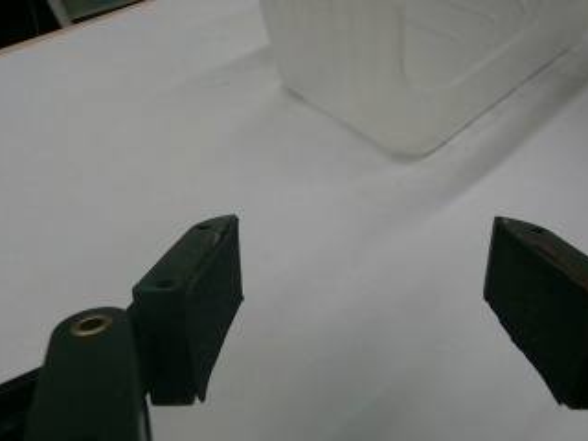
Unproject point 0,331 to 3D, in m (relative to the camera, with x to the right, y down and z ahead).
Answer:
(-0.128, 0.049, 0.183)

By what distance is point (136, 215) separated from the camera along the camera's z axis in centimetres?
21.8

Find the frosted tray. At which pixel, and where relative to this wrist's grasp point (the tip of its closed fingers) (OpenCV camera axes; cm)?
(423,63), offset (4.9, -8.9, 9.3)

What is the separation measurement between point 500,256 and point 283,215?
5.00 inches

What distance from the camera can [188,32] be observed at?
352mm

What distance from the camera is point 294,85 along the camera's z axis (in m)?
0.263

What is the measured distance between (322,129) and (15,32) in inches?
68.24

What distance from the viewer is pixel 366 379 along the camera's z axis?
14.9 cm

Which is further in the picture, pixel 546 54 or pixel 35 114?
pixel 35 114

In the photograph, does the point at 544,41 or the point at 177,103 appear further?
the point at 177,103

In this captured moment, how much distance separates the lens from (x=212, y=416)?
0.488 feet

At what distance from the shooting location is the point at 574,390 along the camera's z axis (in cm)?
6.7

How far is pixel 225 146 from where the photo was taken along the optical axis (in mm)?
247

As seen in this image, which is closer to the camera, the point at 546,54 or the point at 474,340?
the point at 474,340

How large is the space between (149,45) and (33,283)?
9.06 inches

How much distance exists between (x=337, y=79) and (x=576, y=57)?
19.3 cm

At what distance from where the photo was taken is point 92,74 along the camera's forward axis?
1.049 ft

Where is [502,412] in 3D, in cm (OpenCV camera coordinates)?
(7.5, 6.9, 13.6)
